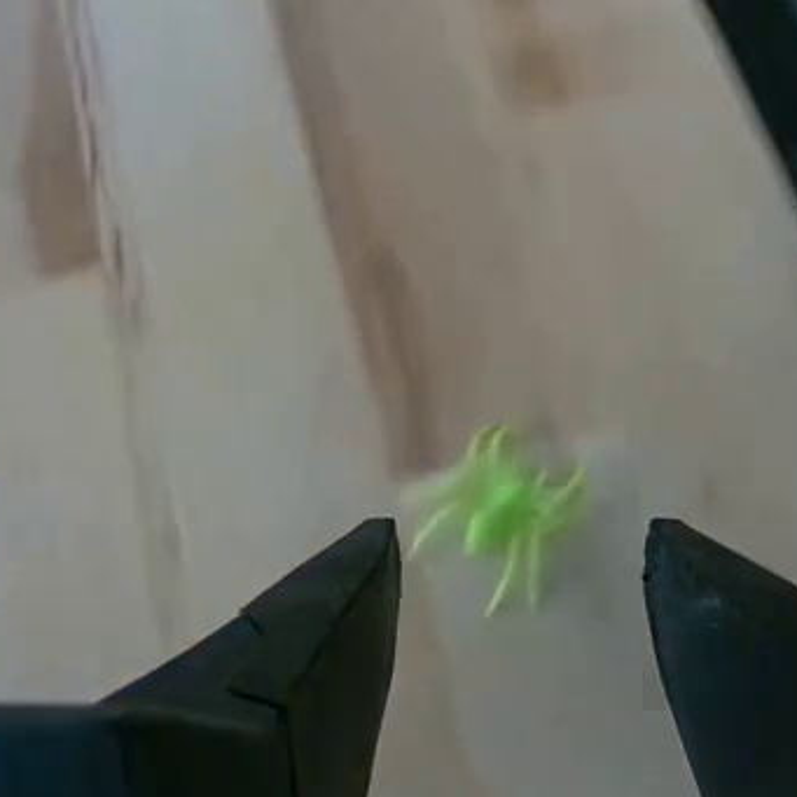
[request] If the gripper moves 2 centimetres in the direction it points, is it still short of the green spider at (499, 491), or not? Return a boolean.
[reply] True
